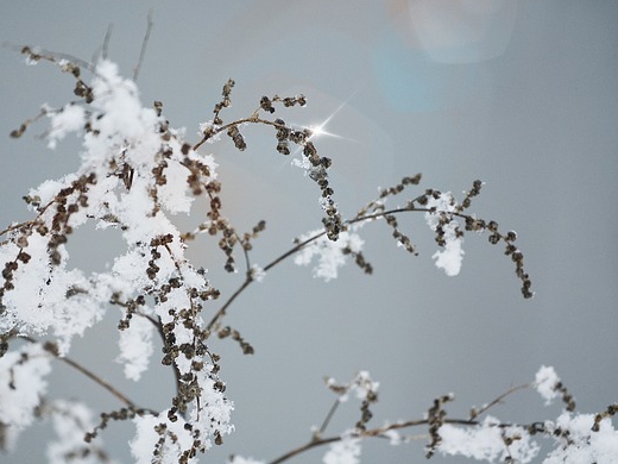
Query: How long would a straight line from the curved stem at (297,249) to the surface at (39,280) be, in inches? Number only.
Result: 3
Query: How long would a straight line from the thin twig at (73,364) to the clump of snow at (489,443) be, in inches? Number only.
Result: 4
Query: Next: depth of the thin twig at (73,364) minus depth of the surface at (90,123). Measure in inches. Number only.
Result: 2
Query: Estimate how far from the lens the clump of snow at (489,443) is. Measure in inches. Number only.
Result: 7
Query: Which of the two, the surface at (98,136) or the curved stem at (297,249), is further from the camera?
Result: curved stem at (297,249)
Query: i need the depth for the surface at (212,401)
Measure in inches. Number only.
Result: 6
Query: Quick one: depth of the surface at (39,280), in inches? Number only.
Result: 6
